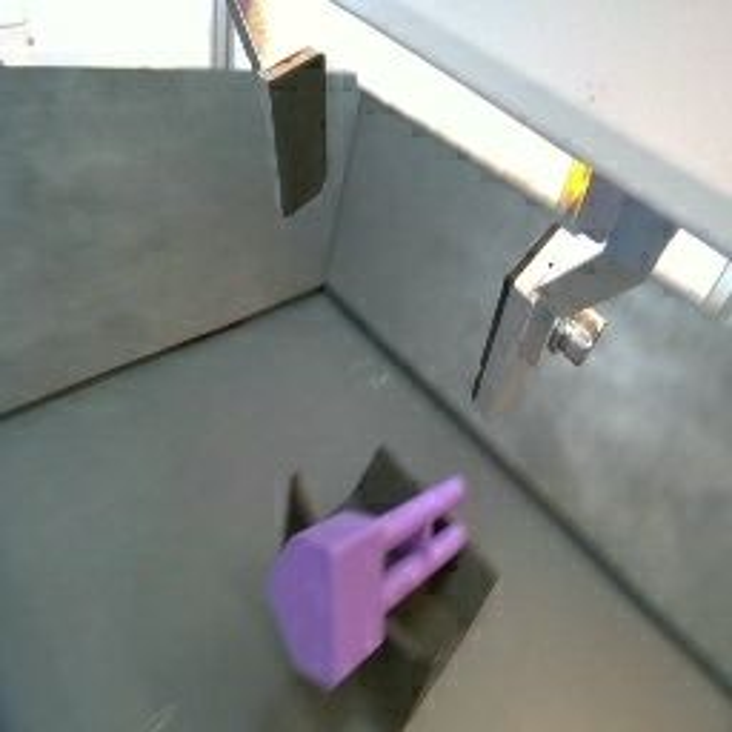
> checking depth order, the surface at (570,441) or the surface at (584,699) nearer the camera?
Weighing the surface at (570,441) against the surface at (584,699) for camera distance, the nearer is the surface at (584,699).
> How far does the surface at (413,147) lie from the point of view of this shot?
From the viewpoint of this photo, the surface at (413,147) is 56.8 centimeters away.
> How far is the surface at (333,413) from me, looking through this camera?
The surface at (333,413) is at a depth of 44.4 centimeters.
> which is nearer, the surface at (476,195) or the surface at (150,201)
Weighing the surface at (476,195) against the surface at (150,201) for camera distance, the nearer is the surface at (150,201).
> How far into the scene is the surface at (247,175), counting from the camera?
The distance from the camera to the surface at (247,175) is 50.5 centimeters.
